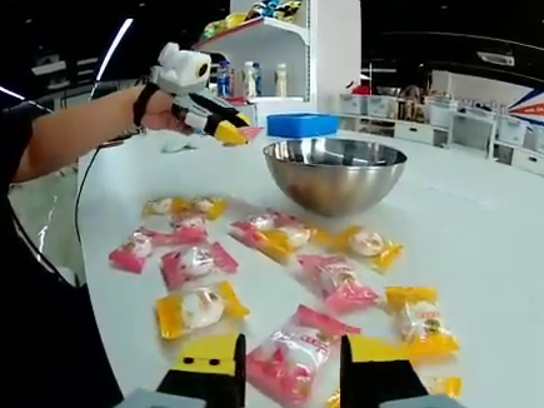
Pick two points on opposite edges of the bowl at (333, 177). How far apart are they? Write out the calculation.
Physical size: about 15.8 cm
Edges: (273, 177), (399, 177)
Size in pixels = 399 - 273 = 126 px
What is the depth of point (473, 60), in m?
4.38
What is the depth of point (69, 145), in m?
0.31
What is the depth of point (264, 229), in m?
0.30
